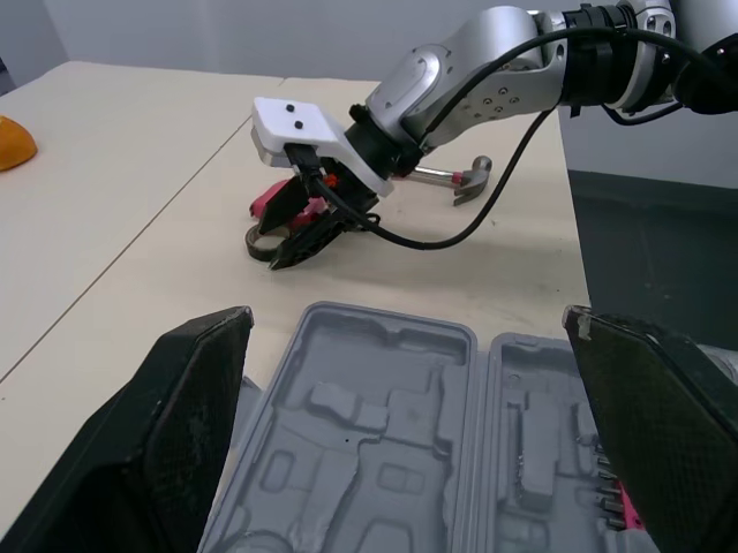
What's the distance from my viewpoint to the hammer at 454,177, in inches? Number only.
17.8
Looking at this photo, is the surface at 376,354 or the surface at 640,402 farther from where the picture was taken?
surface at 376,354
Find the depth of the surface at 608,93. Answer in inches. Number only.
11.1
So how far away from us is the surface at 243,504 in this picture, in inches? Number only.
9.1
how far is the hammer at 454,177 from the surface at 585,328 in real life
Answer in inches. Number only.
14.8
Where along the depth axis is the surface at 585,328, counting from the camera, in inches? Number only.
3.7
